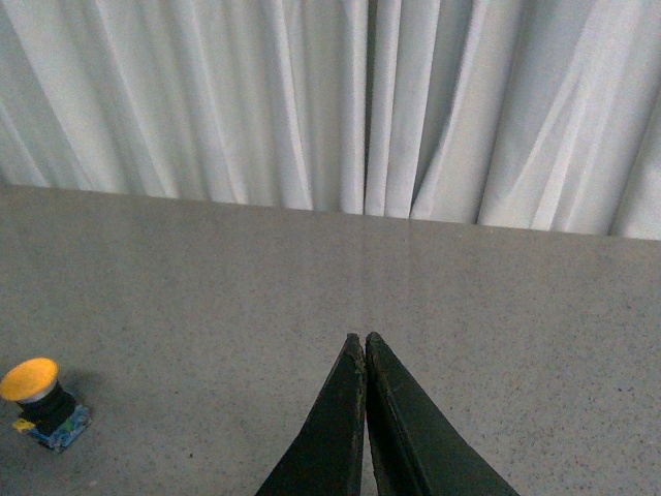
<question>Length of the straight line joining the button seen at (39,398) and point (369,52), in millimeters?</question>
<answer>The 3D distance between the button seen at (39,398) and point (369,52) comes to 509 mm.</answer>
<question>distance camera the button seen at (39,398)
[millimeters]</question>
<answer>Looking through the camera, the button seen at (39,398) is about 303 mm away.</answer>
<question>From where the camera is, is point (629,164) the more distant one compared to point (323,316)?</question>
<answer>yep</answer>
